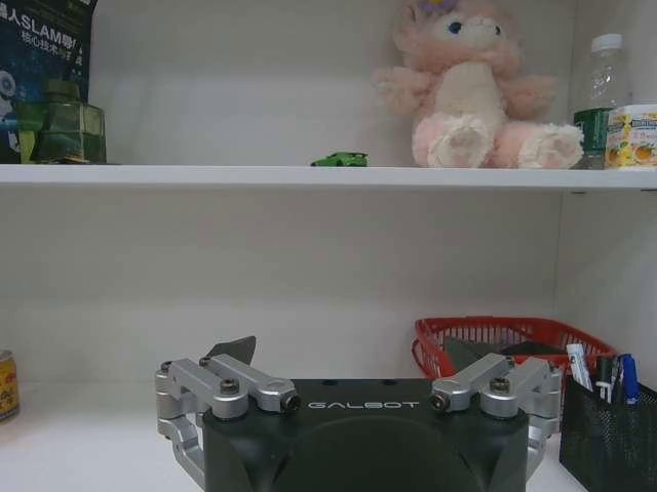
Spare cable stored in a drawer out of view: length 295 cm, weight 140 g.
Prompt: The point at (639, 431) from the tiny green toy car at (339, 158), distance?
Response: about 43.2 cm

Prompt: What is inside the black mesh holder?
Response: Pens and markers

Prompt: Which is nearest the camera out of the point at (42, 150) and the point at (215, 118)?
Response: the point at (42, 150)

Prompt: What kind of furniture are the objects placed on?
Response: White shelves

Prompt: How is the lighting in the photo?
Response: Dim and fairly even

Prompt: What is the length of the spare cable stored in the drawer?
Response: The spare cable is 295 cm long.

Prompt: between the tiny green toy car at (339, 158) and the point at (167, 332) which is further from camera
Response: the point at (167, 332)

